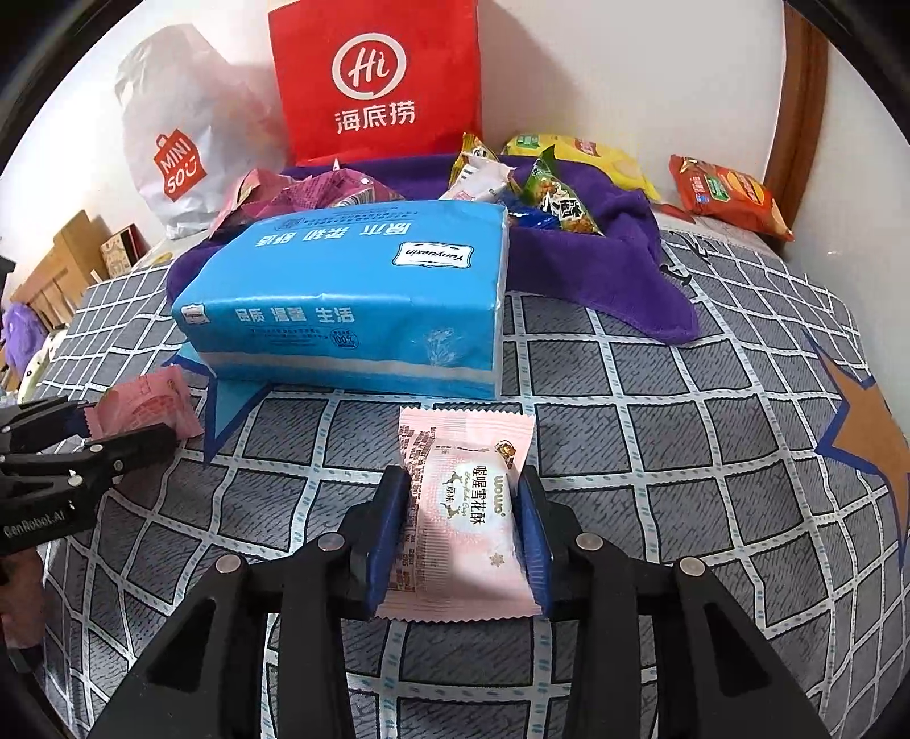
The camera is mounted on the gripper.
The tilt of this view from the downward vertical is 42°.
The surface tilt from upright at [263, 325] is 1°.
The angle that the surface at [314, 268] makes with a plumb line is 82°.
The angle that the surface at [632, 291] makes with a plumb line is 28°.
